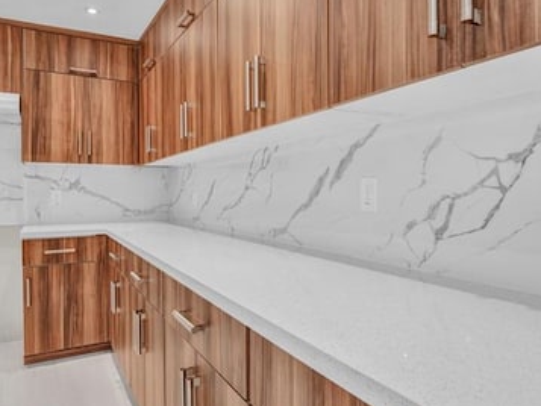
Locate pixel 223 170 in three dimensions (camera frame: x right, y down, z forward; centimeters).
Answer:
(-29, -20, 256)

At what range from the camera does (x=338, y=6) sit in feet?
3.63

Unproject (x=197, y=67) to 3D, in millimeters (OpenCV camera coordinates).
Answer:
(-359, -664, 2032)

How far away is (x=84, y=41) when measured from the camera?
3076mm

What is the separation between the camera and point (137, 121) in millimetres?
3270

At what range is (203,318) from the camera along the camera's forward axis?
1170 millimetres

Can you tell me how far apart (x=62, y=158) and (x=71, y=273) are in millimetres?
833

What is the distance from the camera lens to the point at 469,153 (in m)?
1.14

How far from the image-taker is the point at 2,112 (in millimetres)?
2808

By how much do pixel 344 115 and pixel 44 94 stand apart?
2512 mm

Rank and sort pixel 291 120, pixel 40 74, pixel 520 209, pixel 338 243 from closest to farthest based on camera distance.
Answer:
pixel 520 209 < pixel 291 120 < pixel 338 243 < pixel 40 74

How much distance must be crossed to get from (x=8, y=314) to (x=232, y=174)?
219 centimetres

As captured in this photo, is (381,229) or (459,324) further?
(381,229)

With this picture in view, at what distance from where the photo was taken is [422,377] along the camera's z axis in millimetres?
564

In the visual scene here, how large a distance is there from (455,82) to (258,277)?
713mm

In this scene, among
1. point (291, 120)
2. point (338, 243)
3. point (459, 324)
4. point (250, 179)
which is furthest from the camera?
point (250, 179)

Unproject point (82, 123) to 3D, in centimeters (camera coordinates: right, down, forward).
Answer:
(-140, -59, 307)

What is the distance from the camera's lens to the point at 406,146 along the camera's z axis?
132 cm

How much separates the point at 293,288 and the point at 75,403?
6.15 feet

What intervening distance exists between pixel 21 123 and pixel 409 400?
3135mm

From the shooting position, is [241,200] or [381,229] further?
[241,200]

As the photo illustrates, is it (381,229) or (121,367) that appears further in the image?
(121,367)

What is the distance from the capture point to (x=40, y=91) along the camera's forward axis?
2908 millimetres
